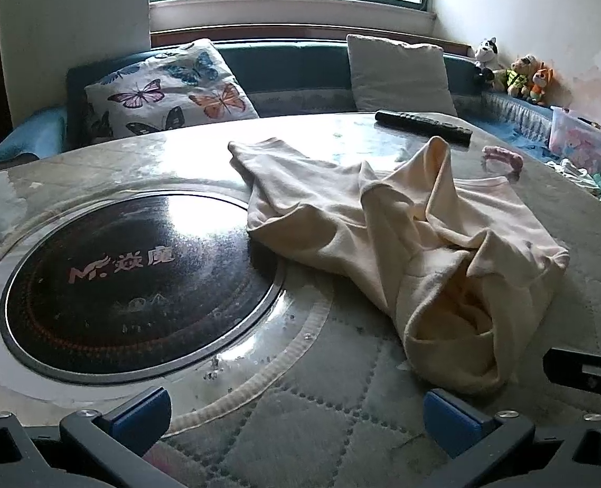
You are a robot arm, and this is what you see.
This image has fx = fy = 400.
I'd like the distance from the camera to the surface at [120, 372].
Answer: Estimated at 20.3 cm.
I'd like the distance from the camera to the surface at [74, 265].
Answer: Estimated at 28.8 cm.
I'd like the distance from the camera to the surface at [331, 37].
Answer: Estimated at 225.5 cm.
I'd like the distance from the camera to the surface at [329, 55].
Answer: Estimated at 185.4 cm.
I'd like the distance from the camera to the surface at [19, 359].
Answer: Estimated at 20.3 cm.
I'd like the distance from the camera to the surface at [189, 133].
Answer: Estimated at 55.3 cm.
